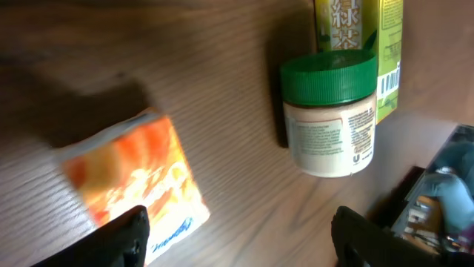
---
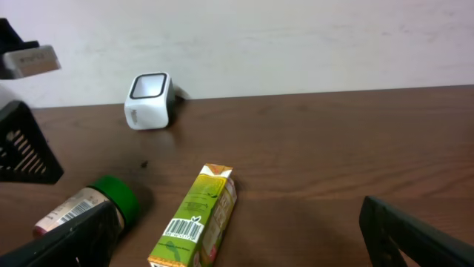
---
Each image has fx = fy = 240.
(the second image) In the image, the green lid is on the left.
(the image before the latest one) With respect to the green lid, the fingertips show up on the left side of the frame.
